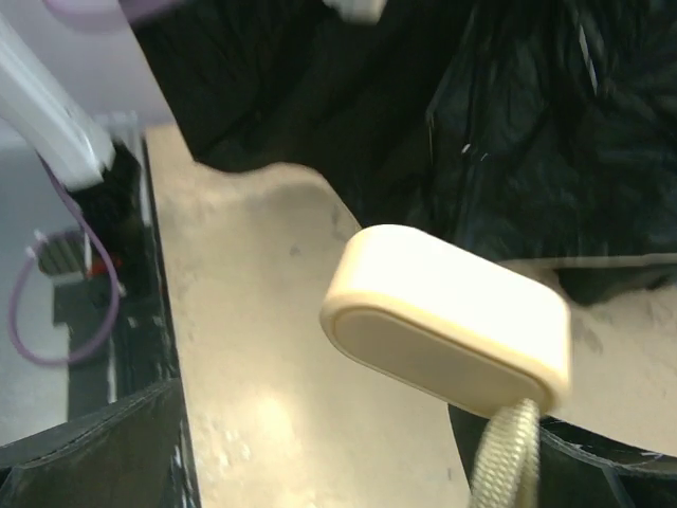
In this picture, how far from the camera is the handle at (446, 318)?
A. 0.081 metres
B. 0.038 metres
A.
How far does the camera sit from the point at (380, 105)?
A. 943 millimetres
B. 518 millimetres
B.
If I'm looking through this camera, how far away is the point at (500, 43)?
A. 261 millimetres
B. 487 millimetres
B.
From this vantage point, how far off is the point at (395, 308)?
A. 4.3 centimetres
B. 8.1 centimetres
B.
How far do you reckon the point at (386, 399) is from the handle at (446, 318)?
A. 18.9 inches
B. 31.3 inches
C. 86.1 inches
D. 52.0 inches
A.
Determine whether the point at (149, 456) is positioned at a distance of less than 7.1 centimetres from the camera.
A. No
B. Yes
A.
